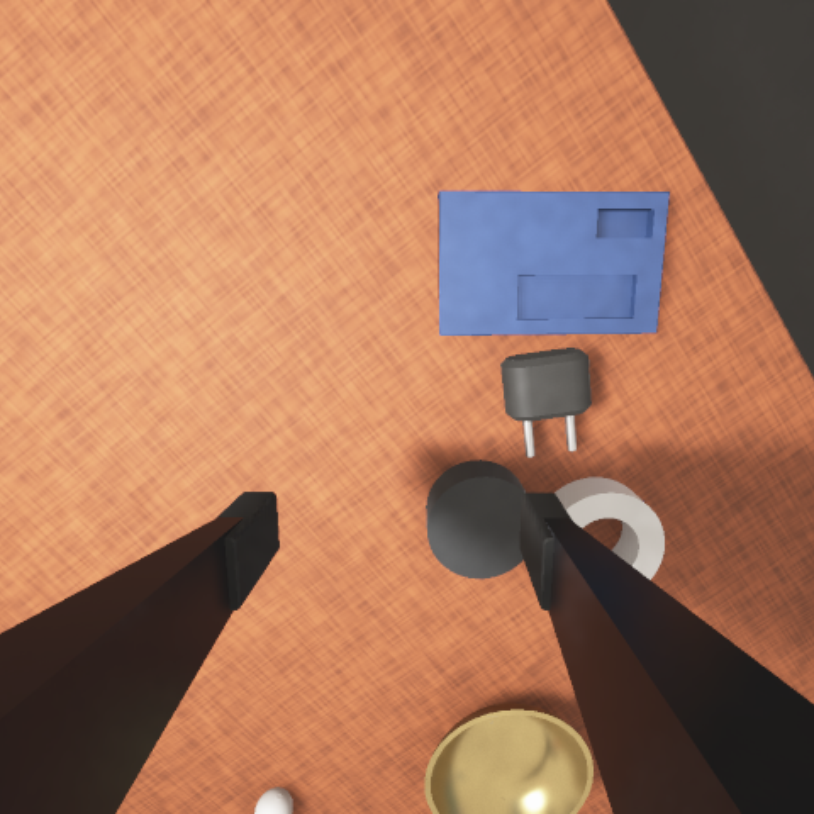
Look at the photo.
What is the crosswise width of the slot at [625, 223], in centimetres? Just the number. 1.1
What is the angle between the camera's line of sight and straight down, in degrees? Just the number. 13
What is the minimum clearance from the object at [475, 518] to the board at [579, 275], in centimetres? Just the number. 5.9
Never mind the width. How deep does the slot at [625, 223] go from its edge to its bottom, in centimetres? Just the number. 0.6
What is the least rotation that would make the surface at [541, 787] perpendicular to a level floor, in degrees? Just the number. 48
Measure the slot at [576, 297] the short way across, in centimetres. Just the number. 1.8
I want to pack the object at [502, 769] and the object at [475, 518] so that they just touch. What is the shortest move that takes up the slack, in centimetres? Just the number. 7.3
